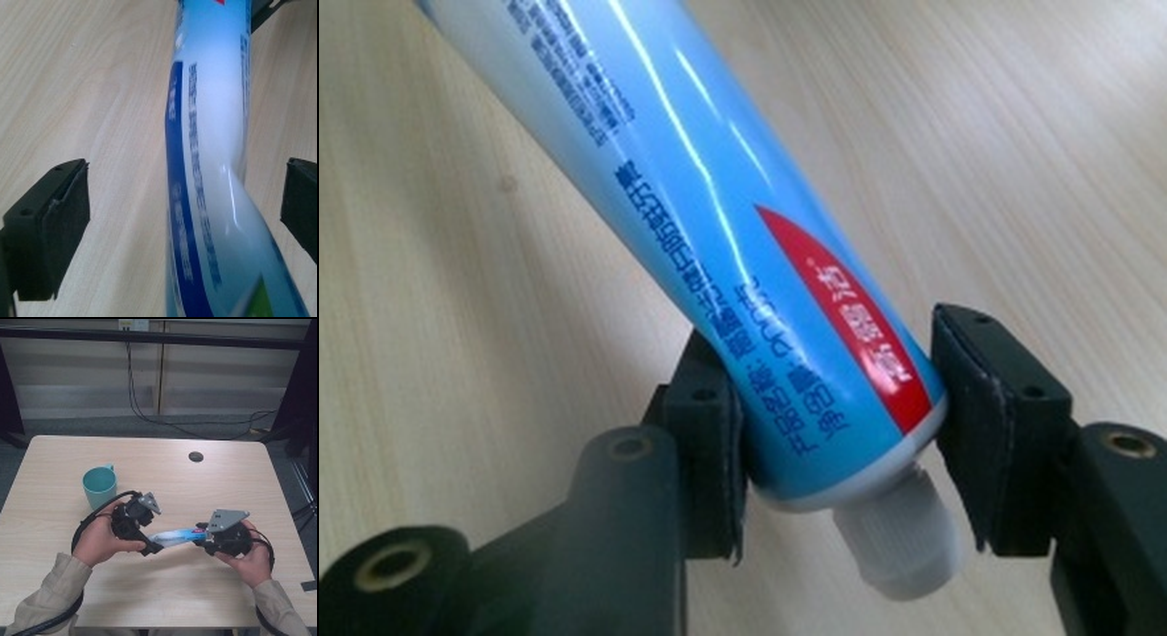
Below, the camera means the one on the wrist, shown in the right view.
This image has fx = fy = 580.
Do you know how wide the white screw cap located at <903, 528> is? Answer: 15 mm
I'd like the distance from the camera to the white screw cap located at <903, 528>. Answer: 86 mm
